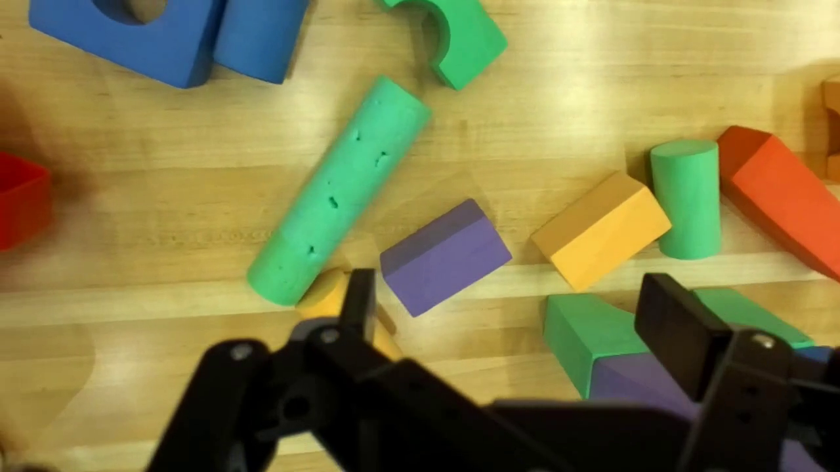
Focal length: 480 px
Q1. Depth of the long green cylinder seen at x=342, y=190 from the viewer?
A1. 275 mm

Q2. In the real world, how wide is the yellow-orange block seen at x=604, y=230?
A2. 50 mm

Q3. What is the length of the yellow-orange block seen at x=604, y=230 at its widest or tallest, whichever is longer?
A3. 74 mm

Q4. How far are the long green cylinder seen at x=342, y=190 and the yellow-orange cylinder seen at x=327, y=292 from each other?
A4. 69 mm

